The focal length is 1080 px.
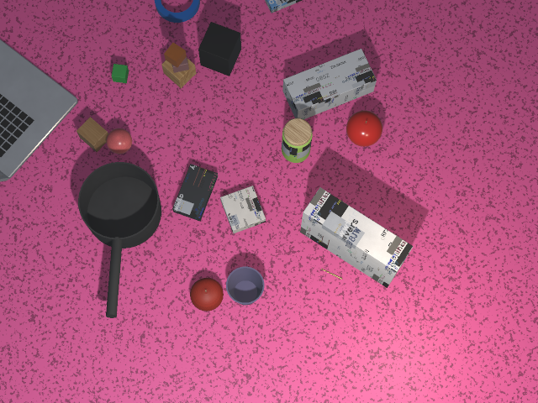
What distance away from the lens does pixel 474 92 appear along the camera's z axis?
2.441 m

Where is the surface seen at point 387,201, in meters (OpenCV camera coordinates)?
(0.262, 0.001, 2.371)

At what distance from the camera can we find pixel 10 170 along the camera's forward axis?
2.371m

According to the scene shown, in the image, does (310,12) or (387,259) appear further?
(310,12)

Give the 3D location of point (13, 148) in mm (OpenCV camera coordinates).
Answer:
(-567, -118, 2385)

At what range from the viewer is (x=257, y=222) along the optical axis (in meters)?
2.329

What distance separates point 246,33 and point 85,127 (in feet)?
1.419

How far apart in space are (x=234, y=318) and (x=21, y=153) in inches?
23.62

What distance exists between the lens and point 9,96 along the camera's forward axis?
95.20 inches

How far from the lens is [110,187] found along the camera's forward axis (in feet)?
7.778

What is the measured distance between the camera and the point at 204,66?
2451 millimetres

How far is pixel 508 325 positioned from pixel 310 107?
0.634m

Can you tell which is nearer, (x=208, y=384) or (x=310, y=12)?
(x=208, y=384)

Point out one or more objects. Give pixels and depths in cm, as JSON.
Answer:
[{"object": "ball", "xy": [118, 140], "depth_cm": 234.6}]

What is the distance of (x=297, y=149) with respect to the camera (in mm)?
2298

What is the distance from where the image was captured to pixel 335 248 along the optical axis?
2288mm

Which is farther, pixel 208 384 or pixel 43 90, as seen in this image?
pixel 43 90

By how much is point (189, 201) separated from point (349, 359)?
19.04 inches
